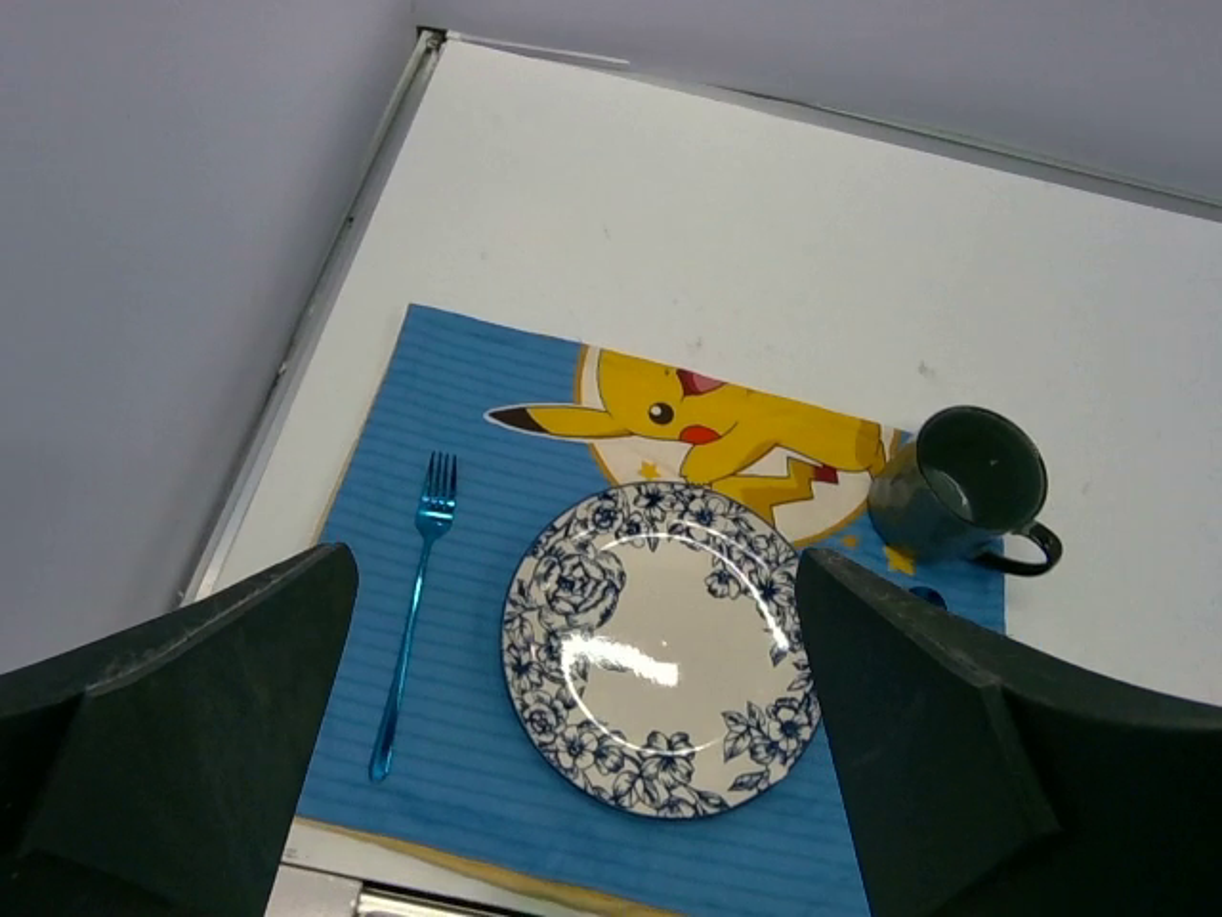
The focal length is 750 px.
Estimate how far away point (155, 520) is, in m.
0.473
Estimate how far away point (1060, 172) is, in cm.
73.0
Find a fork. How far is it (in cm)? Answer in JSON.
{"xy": [434, 511], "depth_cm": 51.4}
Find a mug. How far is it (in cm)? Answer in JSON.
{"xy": [965, 486], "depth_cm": 54.7}
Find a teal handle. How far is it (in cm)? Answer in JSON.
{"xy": [384, 749], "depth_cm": 45.0}
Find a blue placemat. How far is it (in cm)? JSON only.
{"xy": [472, 791], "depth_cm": 44.8}
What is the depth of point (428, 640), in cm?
48.1
